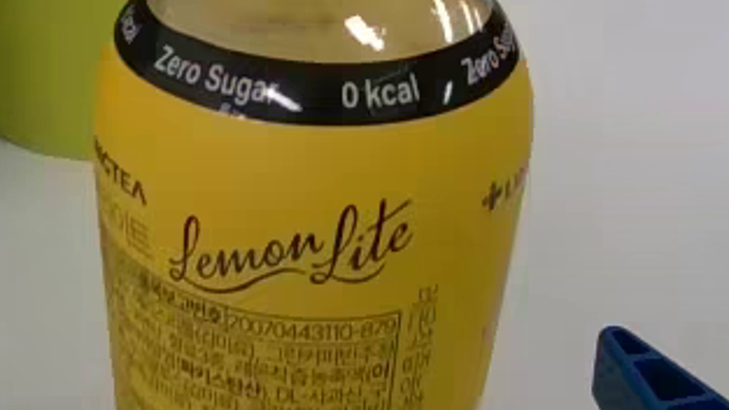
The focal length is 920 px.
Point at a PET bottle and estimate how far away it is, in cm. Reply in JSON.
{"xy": [308, 287], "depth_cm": 11.0}
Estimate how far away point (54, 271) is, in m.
0.326
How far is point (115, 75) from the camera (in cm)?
11.7
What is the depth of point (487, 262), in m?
0.120
